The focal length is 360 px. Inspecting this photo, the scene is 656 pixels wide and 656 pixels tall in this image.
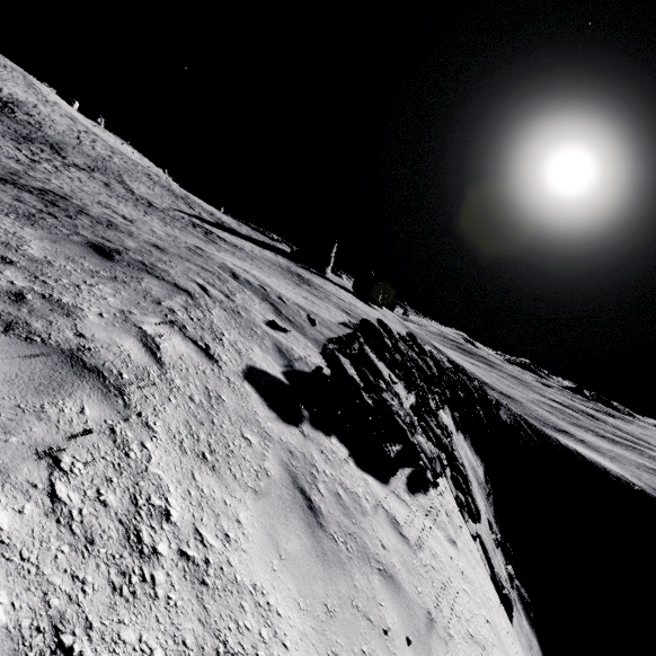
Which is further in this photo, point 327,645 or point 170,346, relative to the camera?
point 170,346

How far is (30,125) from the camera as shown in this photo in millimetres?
32721

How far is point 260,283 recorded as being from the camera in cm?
1523

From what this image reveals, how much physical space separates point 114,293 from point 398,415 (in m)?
6.15

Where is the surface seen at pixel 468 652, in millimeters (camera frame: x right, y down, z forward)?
(1723, 3971, 4421)

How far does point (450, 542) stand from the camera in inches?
259

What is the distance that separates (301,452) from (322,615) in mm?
1984

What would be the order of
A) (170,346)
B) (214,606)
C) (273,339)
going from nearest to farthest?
(214,606) → (170,346) → (273,339)

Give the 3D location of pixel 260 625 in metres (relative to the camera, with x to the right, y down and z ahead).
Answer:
(-0.47, 2.08, 2.55)

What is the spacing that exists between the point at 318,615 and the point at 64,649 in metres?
2.21

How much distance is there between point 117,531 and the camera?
2139 mm

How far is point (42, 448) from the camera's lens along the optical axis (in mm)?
2116

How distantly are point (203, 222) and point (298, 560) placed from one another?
39525 millimetres

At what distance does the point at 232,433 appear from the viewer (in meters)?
4.14

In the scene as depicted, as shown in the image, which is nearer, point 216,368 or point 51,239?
point 216,368

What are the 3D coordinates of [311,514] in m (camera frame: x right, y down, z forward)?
(-0.18, 2.12, 4.12)

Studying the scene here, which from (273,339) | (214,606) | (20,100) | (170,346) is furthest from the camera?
(20,100)

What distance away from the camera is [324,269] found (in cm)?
6133

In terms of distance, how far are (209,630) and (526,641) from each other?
2013 cm

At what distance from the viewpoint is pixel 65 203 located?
1097 centimetres

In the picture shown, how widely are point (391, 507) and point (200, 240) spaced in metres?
20.2

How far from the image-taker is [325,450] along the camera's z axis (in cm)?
556
